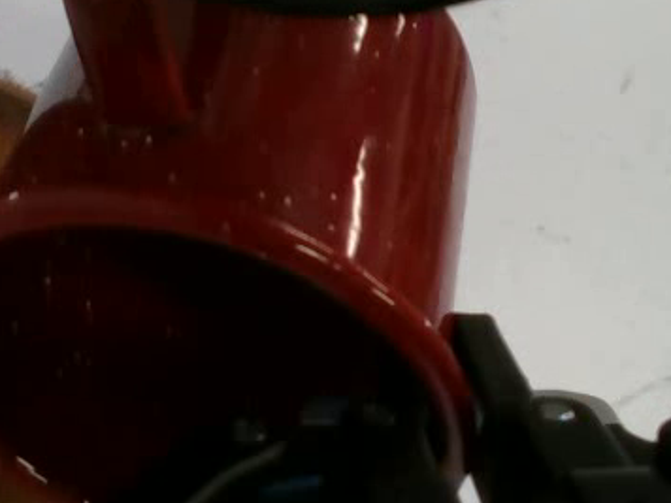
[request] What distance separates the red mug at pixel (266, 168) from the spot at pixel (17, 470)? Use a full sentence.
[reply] The distance from the red mug at pixel (266, 168) to the spot at pixel (17, 470) is 8.1 cm.
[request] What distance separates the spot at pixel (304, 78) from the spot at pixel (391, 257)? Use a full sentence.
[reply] The distance from the spot at pixel (304, 78) to the spot at pixel (391, 257) is 2.9 cm.
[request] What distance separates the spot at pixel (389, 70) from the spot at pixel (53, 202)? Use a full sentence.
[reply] The distance from the spot at pixel (389, 70) to the spot at pixel (53, 202) is 5.8 cm.
